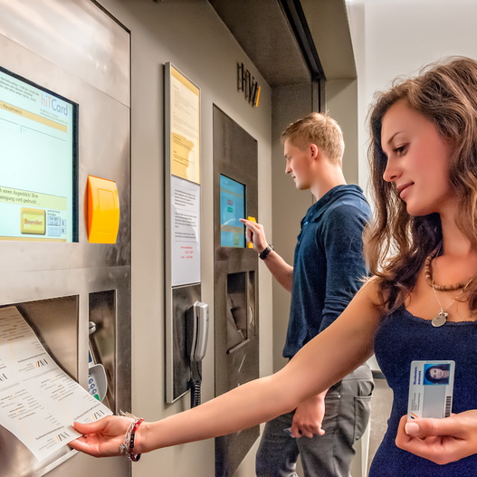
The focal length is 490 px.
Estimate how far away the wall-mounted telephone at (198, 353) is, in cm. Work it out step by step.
Edges: (198, 301), (198, 405)
Actual span across the view: about 34.5 cm
Span in pixels = 405 - 301 = 104 px
Depth = focal length * actual span / span in pixels = 490 * 34.5 / 104 = 162.5 cm
